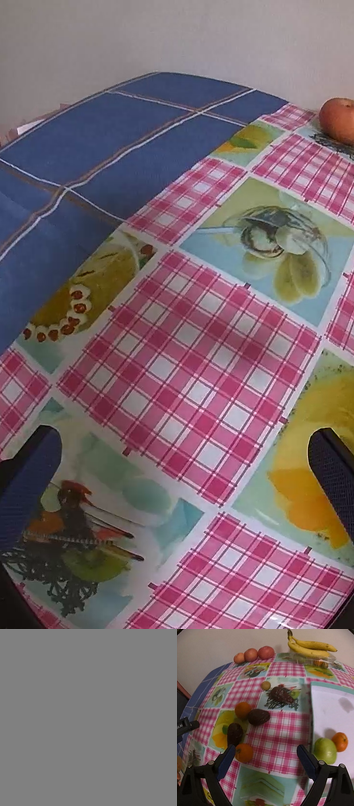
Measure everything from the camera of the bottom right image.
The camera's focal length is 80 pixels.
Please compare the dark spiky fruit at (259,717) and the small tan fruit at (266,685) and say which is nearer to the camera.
the dark spiky fruit
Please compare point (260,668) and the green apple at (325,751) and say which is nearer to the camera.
the green apple at (325,751)
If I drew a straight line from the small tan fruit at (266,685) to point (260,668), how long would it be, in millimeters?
131 mm
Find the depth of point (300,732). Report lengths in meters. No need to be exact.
0.15 m
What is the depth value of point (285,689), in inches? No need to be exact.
8 in
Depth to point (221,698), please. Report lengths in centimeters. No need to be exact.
26 cm
